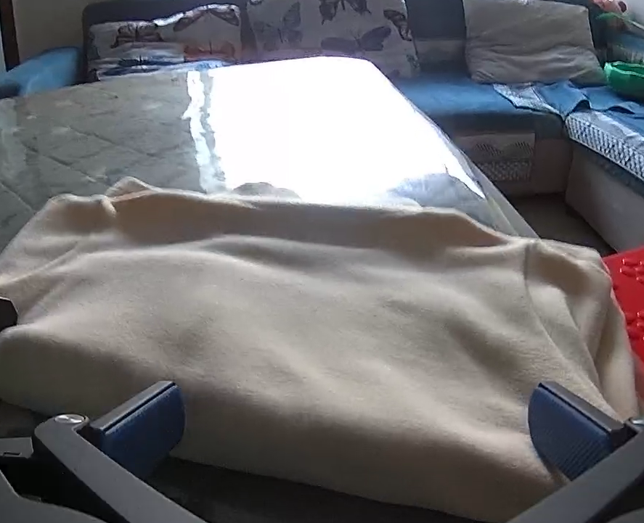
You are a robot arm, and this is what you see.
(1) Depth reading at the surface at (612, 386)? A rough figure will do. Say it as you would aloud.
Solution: sixteen centimetres
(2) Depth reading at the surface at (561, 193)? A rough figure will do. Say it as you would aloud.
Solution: one hundred seventy-four centimetres
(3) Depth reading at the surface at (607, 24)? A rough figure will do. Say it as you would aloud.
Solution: two hundred one centimetres
